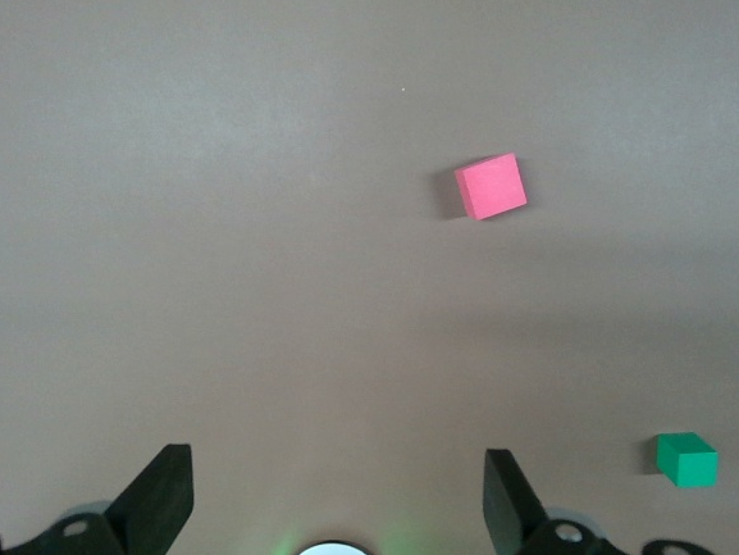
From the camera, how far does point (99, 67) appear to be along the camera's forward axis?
0.595 meters

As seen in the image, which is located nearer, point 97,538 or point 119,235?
point 97,538

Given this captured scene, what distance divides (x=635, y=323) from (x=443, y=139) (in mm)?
348

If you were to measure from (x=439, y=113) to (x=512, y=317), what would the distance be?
274 millimetres

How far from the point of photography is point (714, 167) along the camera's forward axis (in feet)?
1.981

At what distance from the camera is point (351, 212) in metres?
0.624

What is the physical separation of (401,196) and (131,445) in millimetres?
515

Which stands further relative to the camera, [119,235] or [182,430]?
[182,430]

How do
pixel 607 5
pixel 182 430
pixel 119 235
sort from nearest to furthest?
pixel 607 5 < pixel 119 235 < pixel 182 430

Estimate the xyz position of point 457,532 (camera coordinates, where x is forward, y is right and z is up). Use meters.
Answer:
(0.716, 0.130, -0.374)

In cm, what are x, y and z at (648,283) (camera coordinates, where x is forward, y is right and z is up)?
(63.5, 36.0, -0.8)

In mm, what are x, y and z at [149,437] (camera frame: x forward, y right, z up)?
(695, -312, -227)

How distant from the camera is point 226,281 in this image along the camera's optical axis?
645 mm

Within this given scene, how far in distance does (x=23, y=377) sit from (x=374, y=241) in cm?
52.2

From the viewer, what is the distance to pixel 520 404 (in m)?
0.673

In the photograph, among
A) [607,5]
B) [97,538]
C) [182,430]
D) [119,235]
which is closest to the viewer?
[97,538]

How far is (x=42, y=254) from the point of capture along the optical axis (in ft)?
2.109

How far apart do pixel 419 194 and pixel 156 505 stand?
1.745 feet

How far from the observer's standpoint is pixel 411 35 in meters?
0.580

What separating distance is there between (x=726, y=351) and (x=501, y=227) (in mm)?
350

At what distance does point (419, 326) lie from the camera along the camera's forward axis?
65.3 centimetres

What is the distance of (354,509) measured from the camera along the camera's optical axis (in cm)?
71.2
